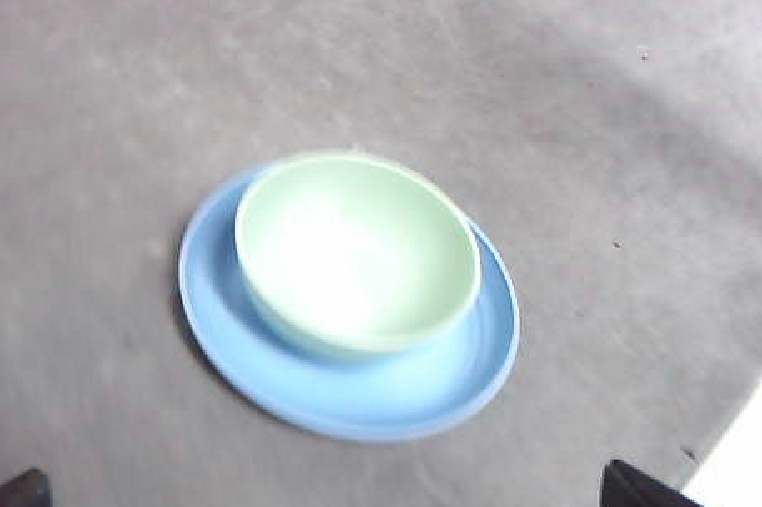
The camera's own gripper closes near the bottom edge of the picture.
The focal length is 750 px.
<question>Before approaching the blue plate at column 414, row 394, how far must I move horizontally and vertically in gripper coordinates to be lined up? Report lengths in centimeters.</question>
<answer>4.6 right, then 12.4 down</answer>
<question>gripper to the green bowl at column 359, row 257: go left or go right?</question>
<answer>right</answer>
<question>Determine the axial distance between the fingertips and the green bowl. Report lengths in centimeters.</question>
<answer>34.6</answer>
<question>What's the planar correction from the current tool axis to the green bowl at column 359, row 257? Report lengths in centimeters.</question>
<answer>1.8 right, then 6.6 down</answer>
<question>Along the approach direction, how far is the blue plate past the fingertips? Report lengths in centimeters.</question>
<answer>27.3</answer>
